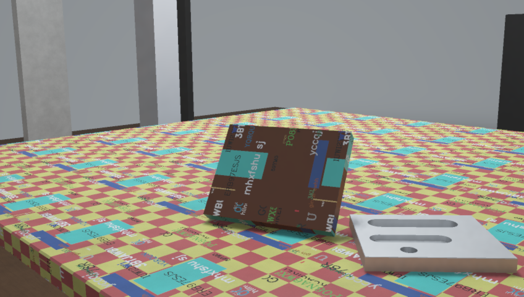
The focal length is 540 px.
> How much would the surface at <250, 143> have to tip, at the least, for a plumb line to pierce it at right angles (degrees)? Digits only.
54
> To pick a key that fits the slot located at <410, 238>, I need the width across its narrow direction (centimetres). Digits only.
2
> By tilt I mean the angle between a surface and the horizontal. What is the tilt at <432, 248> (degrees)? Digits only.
0
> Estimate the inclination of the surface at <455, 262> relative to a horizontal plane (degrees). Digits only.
90
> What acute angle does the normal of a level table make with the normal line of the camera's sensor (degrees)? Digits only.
79
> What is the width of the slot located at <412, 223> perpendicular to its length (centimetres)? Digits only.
3
